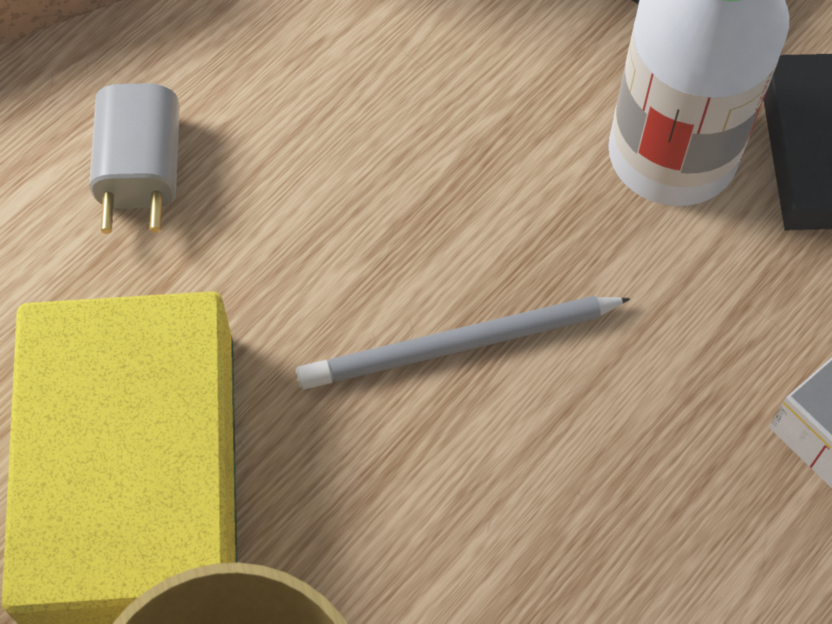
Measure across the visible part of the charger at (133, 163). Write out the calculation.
Real span ~ 5.0 cm
Edge pixels: (131, 208), (137, 83)
Span in the image = sqrt((137 - 131)**2 + (208 - 83)**2) = 125 px
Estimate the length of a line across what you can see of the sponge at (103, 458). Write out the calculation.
Real span ~ 7.8 cm
Edge pixels: (9, 460), (235, 456)
Span in the image = sqrt((235 - 9)**2 + (460 - 456)**2) = 226 px
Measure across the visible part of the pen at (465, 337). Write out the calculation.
Real span ~ 13.2 cm
Edge pixels: (297, 378), (629, 299)
Span in the image = sqrt((629 - 297)**2 + (378 - 299)**2) = 341 px
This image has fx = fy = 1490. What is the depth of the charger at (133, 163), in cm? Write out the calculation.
Distance = focal length * real span / span in the image = 1490 * 5.0 / 125 = 59.6 cm
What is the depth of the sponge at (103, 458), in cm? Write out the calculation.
Distance = focal length * real span / span in the image = 1490 * 7.8 / 226 = 51.4 cm
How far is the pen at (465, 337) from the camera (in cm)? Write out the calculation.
Distance = focal length * real span / span in the image = 1490 * 13.2 / 341 = 57.7 cm
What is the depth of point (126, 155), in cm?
58.3
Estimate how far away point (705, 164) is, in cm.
57.6
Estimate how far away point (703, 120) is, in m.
0.55
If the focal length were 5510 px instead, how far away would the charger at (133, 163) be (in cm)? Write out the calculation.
Distance = focal length * real span / span in the image = 5510 * 5.0 / 125 = 220.4 cm
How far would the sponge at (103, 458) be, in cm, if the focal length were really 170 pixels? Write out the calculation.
Distance = focal length * real span / span in the image = 170 * 7.8 / 226 = 5.9 cm
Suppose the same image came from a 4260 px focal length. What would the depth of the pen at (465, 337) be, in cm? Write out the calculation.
Distance = focal length * real span / span in the image = 4260 * 13.2 / 341 = 164.9 cm
